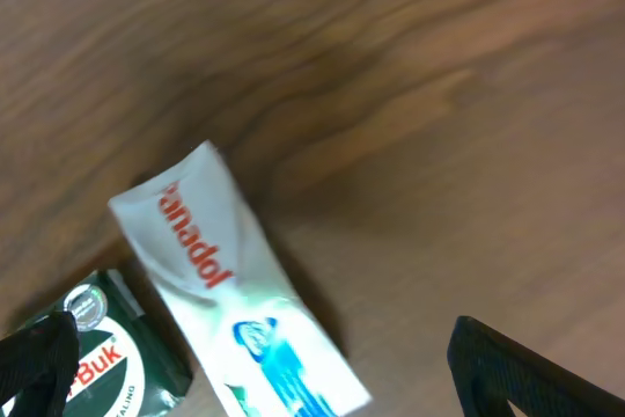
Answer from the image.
(1) Is the white carton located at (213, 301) beyond where the jaws end up after a 9 cm advance along their pointing direction? True or false?
Solution: false
(2) how far ahead along the gripper direction is the green pack
Solution: 3 cm from the fingertips.
(3) Move the end effector until it points at the green pack — how far in each direction, sideways and vertical?
Solution: Translate 6 cm left and 4 cm down.
